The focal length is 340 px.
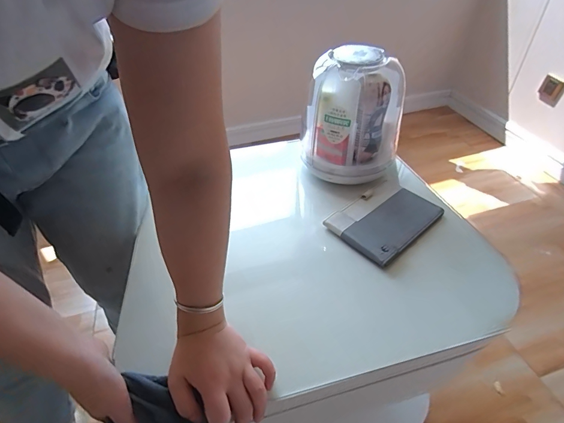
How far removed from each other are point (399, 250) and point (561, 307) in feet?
3.01

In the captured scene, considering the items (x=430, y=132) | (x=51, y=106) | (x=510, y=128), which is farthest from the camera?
(x=430, y=132)

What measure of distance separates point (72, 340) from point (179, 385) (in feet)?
0.40

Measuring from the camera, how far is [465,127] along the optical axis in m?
1.63

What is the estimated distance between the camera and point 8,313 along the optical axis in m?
0.33

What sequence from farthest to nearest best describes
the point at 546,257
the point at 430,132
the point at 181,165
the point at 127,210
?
the point at 430,132, the point at 546,257, the point at 127,210, the point at 181,165

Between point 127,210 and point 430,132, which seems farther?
point 430,132

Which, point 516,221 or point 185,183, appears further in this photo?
point 516,221

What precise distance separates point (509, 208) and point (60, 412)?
152.1 centimetres

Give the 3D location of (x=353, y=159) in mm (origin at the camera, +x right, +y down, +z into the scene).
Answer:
(130, -94, 615)

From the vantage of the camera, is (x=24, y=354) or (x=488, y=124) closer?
(x=24, y=354)

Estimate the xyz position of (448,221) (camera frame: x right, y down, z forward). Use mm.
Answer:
(288, 17, 589)

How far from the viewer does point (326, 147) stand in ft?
2.06

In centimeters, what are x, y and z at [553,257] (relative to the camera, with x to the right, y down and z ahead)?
(91.3, 15.6, 114.2)

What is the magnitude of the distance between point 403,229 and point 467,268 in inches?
4.42

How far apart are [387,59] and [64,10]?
0.49 m

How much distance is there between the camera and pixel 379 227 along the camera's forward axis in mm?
573

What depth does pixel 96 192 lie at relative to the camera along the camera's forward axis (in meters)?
0.53

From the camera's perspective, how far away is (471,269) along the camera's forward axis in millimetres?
519

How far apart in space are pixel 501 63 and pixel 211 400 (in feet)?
5.63

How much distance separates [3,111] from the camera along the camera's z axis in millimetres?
230

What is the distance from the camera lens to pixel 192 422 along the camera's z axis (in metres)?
0.37

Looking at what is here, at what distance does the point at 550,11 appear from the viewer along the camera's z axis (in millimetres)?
1191
